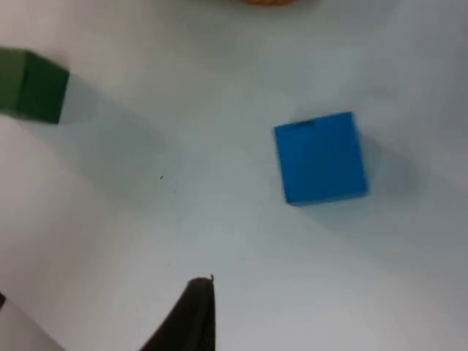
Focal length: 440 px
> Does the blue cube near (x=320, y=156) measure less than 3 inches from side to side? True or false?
True
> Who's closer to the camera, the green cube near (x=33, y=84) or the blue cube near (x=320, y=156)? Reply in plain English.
The blue cube is nearer.
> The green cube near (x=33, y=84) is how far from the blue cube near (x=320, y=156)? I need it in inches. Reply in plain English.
Looks like 8.8 inches.
